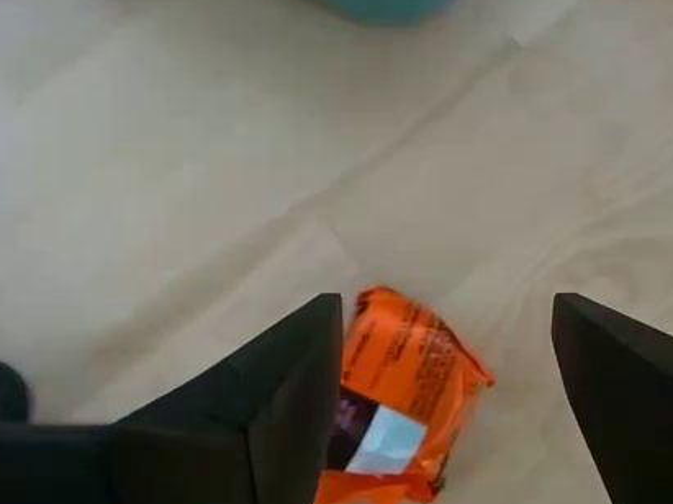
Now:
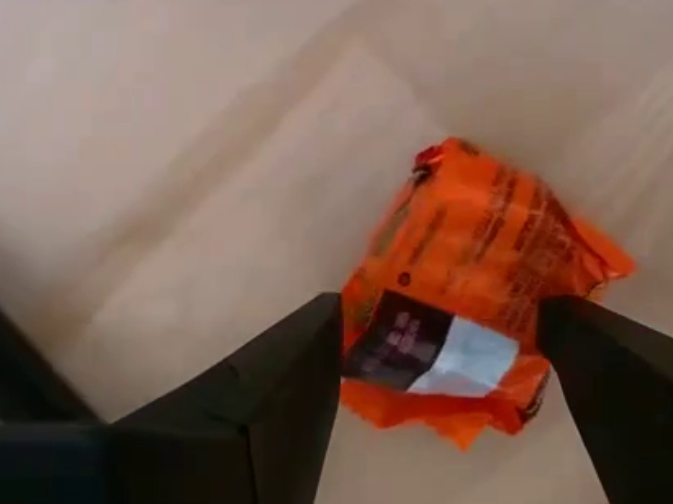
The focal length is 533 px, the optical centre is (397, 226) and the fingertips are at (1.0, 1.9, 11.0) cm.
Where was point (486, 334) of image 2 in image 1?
[402, 419]
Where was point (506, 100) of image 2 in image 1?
[410, 263]
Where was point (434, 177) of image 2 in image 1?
[367, 309]
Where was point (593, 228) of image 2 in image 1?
[466, 347]
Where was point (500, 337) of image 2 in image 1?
[412, 422]
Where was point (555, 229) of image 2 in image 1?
[444, 347]
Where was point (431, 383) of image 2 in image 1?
[362, 462]
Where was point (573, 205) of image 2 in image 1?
[455, 331]
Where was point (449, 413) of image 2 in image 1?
[376, 488]
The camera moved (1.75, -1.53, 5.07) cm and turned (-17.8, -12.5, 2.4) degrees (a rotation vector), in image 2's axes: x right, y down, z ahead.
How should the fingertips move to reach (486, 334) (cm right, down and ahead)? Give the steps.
Same point in image 1: (402, 419)
Lens distortion: small
With the camera's turn undone = (402, 419) rotated by (17.8, 12.5, -2.4) degrees = (522, 245)
Shift in y = 245 - 334 = -89 px
Pixels from centre = 245 - 226 = 19 px
Depth = (focal length * move down - pixels from centre * move ahead) / shift = (533 * (-1.53) - 19 * 5.07) / (-89) = (-815.49 - 96.33) / (-89) = -911.82 / (-89) = 10.2 cm
Right of the camera = (x - centre x) * depth / focal length = (486 - 397) * 10.2 / 533 = 1.7 cm
Down from the camera = (y - centre y) * depth / focal length = (334 - 226) * 10.2 / 533 = 2.1 cm
From the fingertips = (right, down, depth) - fingertips = (1.7, 2.1, 10.2) - (1.0, 1.9, 11.0) = (0.7, 0.2, -0.8) cm
Is that point where the fingertips would close? yes
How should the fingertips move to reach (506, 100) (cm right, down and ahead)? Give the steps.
Same point in image 1: (410, 263)
Lens distortion: small
With the camera's turn undone = (410, 263) rotated by (17.8, 12.5, -2.4) degrees = (530, 89)
Shift in x = 530 - 506 = 24 px
Pixels from centre = 530 - 397 = 133 px
Depth = (focal length * move right - pixels from centre * move ahead) / shift = (533 * 1.75 - 133 * 5.07) / 24 = (932.75 - 674.31) / 24 = 258.44 / 24 = 10.8 cm
Right of the camera = (x - centre x) * depth / focal length = (506 - 397) * 10.8 / 533 = 2.2 cm
Down from the camera = (y - centre y) * depth / focal length = (100 - 226) * 10.8 / 533 = -2.6 cm
From the fingertips = (right, down, depth) - fingertips = (2.2, -2.6, 10.8) - (1.0, 1.9, 11.0) = (1.2, -4.5, -0.2) cm
Is that point where the fingertips would close? no
